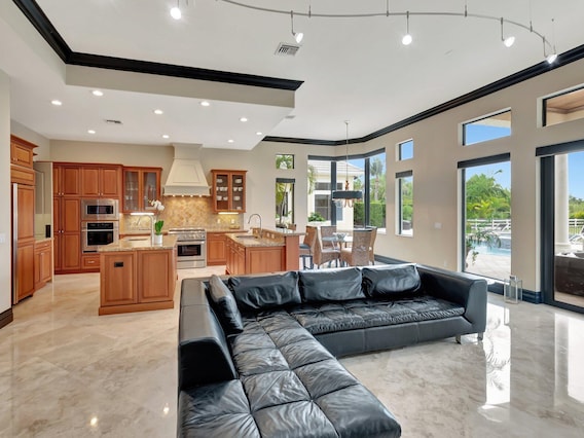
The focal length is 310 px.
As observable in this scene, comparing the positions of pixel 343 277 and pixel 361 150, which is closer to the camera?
pixel 343 277

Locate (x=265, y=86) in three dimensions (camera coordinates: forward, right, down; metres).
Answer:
(4.82, -0.42, -2.06)

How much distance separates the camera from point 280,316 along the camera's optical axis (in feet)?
9.68

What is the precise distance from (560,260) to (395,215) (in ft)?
11.9

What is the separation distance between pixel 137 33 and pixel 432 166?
582 cm

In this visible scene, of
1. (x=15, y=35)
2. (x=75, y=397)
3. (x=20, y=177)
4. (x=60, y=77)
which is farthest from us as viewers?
(x=20, y=177)

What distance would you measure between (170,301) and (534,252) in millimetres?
5546

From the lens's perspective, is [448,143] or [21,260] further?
[448,143]

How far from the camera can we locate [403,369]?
9.29ft

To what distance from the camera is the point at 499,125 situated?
539 cm

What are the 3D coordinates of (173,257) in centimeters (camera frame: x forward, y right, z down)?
(462, -180, 58)

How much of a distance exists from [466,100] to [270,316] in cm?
539

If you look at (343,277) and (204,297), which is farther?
(343,277)

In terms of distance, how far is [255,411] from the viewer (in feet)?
4.98

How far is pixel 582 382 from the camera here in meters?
2.66

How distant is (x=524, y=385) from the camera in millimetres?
2604

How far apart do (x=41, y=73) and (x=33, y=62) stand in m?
0.30

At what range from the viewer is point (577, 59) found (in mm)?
4213

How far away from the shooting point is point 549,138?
181 inches

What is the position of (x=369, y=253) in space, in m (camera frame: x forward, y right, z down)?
(6.52, 1.60, 0.72)

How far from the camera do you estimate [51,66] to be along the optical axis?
3.56 metres

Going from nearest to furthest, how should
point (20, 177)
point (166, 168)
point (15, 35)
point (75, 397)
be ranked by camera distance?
point (75, 397), point (15, 35), point (20, 177), point (166, 168)

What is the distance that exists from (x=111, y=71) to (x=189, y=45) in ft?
4.04
